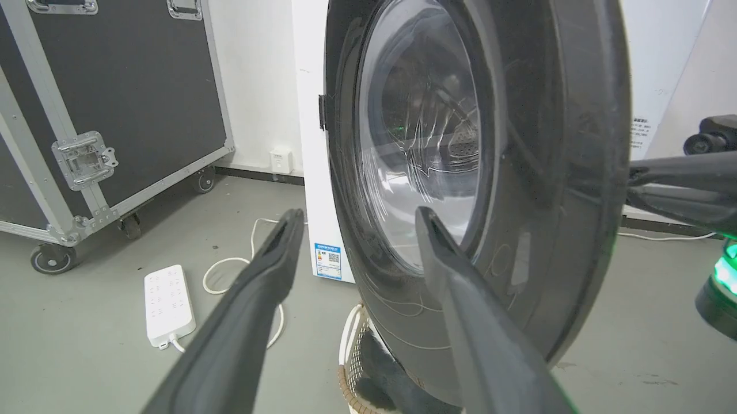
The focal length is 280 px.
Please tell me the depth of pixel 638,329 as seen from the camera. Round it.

Approximately 64 centimeters.

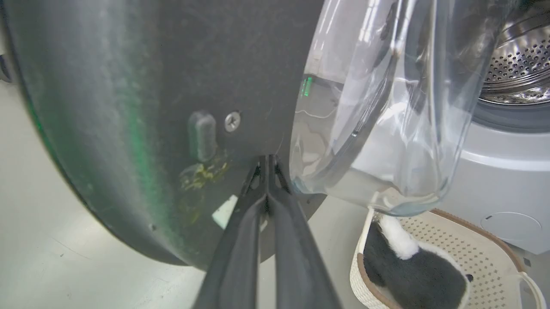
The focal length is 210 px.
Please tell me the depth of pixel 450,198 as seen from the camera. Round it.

Approximately 52 centimeters.

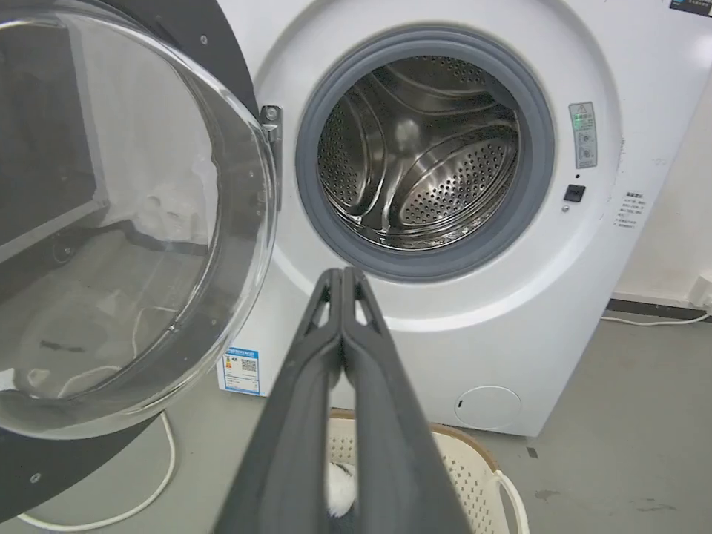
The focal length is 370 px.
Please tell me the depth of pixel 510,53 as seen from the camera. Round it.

Approximately 41 centimeters.

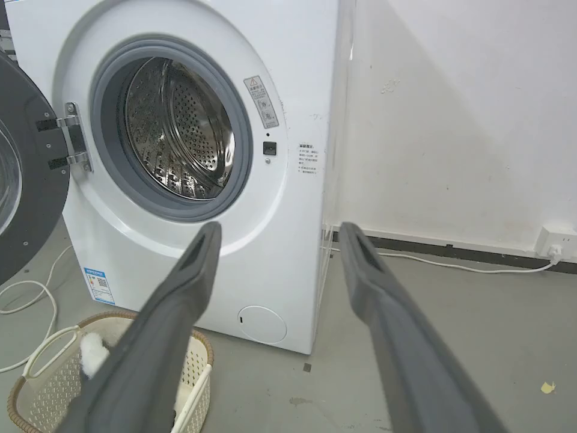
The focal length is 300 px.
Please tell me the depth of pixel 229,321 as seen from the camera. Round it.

Approximately 67 centimeters.

